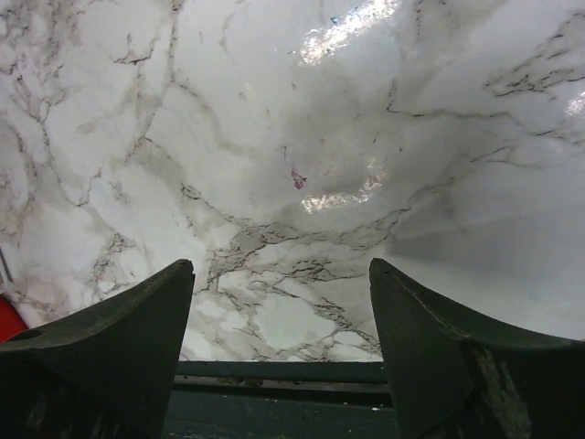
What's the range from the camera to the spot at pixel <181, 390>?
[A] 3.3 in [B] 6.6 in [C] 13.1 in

C

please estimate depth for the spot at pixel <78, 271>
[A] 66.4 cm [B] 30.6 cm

B

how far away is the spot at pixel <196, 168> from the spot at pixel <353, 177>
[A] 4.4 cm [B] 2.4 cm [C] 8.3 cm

C

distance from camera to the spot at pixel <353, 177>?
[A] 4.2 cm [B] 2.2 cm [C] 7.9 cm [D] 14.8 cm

D

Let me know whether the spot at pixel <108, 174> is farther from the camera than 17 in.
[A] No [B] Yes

A

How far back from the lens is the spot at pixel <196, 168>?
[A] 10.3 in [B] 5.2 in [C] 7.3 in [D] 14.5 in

C

